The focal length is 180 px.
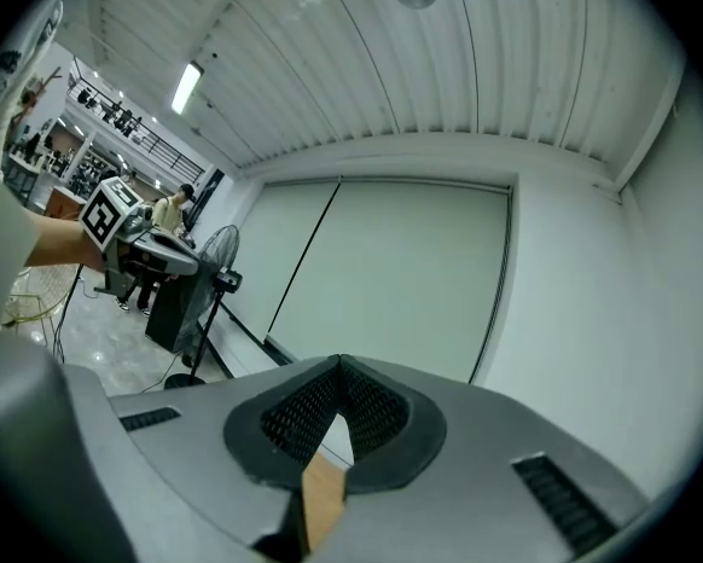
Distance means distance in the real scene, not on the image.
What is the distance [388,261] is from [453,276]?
506 mm

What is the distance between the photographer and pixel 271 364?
169.5 centimetres

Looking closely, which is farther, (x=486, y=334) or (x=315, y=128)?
(x=315, y=128)

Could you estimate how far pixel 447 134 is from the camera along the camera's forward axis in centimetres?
118.3

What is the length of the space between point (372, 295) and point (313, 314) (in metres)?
0.564

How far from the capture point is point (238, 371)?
1.528 metres

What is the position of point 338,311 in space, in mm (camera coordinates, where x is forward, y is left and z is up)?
(1499, 104, -247)

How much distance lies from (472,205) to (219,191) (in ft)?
16.955

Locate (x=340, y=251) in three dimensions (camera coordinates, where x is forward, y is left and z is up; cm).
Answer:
(166.3, 10.6, 27.5)

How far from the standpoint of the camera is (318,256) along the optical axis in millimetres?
1752

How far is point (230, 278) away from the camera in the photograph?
1159 millimetres

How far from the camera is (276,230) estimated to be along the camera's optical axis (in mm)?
2212

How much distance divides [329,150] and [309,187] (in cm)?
55.7

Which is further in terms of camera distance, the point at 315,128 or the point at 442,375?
the point at 315,128

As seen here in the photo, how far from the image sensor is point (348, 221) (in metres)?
1.725

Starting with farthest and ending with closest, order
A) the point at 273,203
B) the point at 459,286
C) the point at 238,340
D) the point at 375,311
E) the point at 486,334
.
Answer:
the point at 273,203, the point at 238,340, the point at 375,311, the point at 459,286, the point at 486,334

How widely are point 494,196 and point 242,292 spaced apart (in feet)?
9.505

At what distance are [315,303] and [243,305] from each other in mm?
1119

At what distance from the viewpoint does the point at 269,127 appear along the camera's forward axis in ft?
5.943

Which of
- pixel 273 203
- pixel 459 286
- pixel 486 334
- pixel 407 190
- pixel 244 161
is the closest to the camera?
pixel 486 334

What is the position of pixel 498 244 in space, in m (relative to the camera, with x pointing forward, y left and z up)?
(1.110, -1.072, 0.252)

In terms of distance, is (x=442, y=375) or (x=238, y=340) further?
(x=238, y=340)

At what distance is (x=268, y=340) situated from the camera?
1.725m
